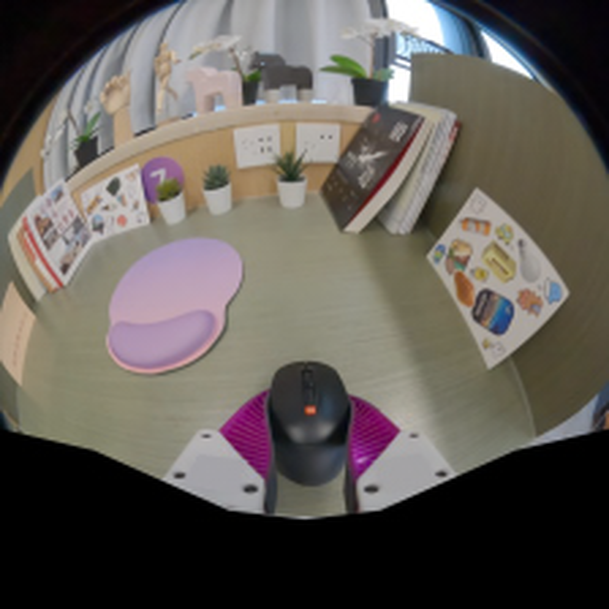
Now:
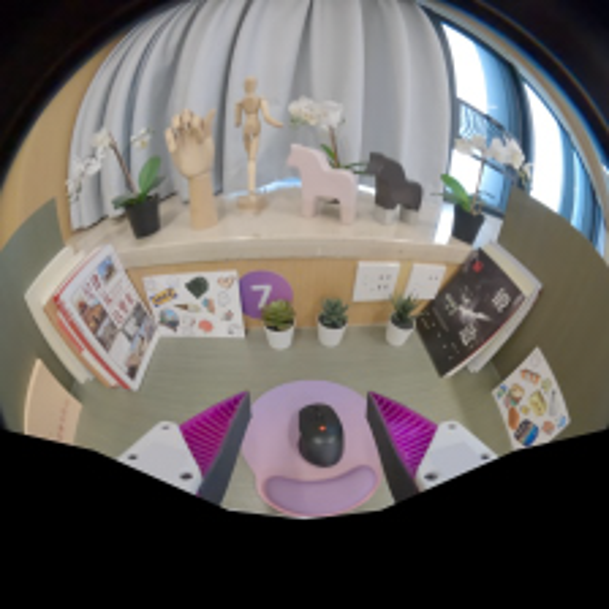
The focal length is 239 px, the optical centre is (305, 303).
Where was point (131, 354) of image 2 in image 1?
[66, 254]
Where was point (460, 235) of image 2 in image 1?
[362, 101]
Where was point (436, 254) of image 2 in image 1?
[322, 112]
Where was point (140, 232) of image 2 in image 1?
[82, 164]
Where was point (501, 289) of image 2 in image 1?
[398, 123]
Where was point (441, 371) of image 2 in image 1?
[341, 224]
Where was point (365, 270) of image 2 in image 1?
[242, 135]
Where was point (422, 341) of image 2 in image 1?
[325, 201]
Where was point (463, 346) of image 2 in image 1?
[362, 190]
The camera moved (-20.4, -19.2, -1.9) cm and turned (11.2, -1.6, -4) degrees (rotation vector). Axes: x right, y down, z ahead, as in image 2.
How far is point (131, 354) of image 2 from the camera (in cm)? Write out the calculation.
Same point in image 1: (66, 254)
Lens distortion: too large to triangulate
Depth by eye ≈ 37.2 cm
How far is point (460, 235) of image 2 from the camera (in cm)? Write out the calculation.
Same point in image 1: (362, 101)
Lens distortion: too large to triangulate
Depth by eye ≈ 45.0 cm
